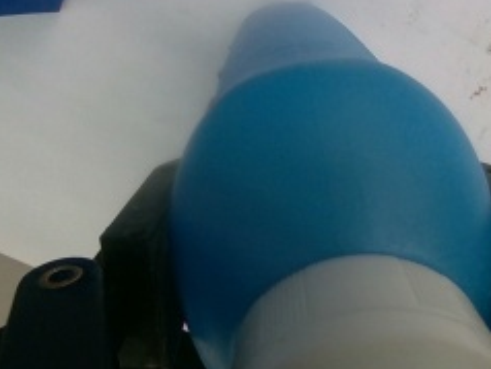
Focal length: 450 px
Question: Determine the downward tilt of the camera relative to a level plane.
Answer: About 66 deg

